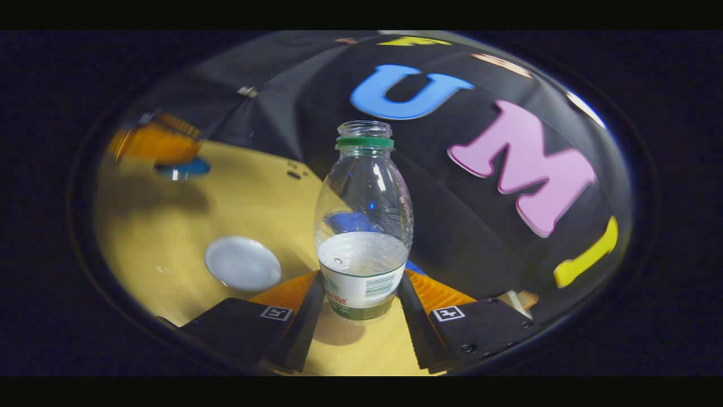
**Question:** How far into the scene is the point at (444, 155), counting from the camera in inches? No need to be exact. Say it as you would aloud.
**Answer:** Sixteen inches.

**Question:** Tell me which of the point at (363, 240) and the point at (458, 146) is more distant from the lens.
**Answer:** The point at (458, 146).

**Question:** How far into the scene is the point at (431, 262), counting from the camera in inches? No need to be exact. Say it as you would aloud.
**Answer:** Twenty inches.

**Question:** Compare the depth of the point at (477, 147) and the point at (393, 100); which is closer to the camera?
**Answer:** The point at (477, 147).

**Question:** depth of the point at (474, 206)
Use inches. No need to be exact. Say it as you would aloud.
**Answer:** Fifteen inches.

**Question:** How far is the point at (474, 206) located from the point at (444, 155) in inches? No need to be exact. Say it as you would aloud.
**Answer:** Seven inches.

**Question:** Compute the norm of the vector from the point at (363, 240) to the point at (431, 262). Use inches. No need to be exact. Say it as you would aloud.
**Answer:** Nineteen inches.

